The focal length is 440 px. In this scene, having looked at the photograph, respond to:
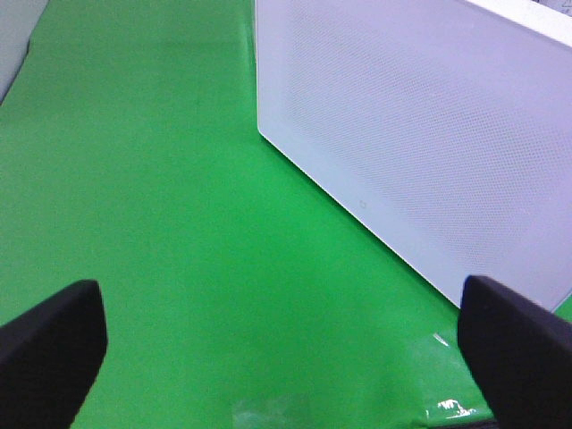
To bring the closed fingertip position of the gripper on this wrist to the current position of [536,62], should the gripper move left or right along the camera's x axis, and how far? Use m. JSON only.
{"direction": "right", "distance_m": 0.136}

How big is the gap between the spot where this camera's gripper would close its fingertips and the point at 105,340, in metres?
0.05

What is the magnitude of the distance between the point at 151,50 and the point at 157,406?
0.54m

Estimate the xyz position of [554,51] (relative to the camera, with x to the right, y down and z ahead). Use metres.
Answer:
(0.139, -0.074, 0.229)

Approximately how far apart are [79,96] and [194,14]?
283mm

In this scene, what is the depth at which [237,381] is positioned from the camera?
13.83 inches

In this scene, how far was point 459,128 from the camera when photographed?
11.85 inches

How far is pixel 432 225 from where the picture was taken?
36.9cm

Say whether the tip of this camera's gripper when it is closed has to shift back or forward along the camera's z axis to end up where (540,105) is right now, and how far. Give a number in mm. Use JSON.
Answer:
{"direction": "forward", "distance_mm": 128}

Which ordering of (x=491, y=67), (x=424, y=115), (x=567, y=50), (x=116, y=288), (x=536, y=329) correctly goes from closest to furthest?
(x=536, y=329), (x=567, y=50), (x=491, y=67), (x=424, y=115), (x=116, y=288)

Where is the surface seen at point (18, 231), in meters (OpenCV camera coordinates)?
(-0.269, 0.037, 0.450)

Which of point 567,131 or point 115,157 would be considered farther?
point 115,157

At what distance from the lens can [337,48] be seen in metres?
0.37

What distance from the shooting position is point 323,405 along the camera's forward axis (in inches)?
13.38

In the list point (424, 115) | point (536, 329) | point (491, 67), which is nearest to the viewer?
point (536, 329)

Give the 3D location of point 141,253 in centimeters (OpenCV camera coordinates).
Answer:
(-14.0, 5.7, 43.5)

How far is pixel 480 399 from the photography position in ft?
1.13

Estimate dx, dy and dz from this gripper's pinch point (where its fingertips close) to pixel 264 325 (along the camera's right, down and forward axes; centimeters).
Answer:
(-1.8, 8.2, 26.3)

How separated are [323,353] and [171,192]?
24.2 centimetres

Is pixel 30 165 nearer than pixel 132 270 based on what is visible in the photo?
No

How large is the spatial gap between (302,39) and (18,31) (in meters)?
0.53

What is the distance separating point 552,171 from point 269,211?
0.28 m

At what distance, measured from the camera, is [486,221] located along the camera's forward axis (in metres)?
0.32

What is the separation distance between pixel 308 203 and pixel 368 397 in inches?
8.13

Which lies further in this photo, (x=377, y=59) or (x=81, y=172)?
(x=81, y=172)

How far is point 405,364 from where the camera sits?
36.3cm

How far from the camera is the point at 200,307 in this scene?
395 mm
